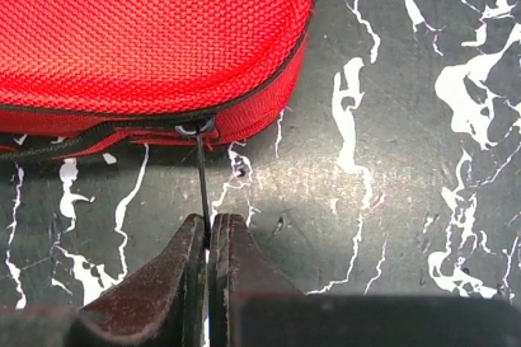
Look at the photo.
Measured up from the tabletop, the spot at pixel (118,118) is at 9.7cm.
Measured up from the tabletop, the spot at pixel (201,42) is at 10.2cm.
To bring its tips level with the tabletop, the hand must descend 7.5cm.
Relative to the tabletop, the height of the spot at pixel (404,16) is 0.0cm.
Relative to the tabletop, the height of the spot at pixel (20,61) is 10.2cm.
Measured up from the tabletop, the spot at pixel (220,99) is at 10.0cm.
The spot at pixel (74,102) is 10.1cm above the tabletop.
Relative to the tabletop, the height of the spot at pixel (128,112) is 10.0cm.
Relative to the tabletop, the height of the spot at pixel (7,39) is 10.2cm.
